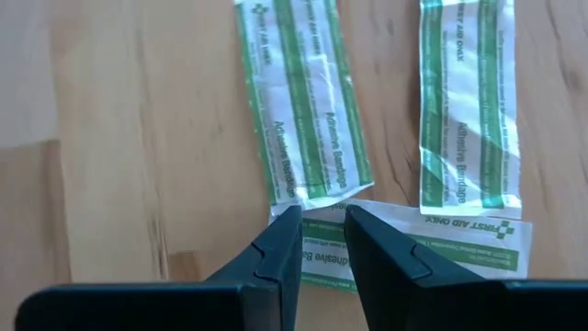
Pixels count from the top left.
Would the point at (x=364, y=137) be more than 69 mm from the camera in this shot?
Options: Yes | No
Yes
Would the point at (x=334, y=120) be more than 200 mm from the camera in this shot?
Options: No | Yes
No
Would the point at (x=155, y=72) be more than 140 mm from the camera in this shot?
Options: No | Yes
No
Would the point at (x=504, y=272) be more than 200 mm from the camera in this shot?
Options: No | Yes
No
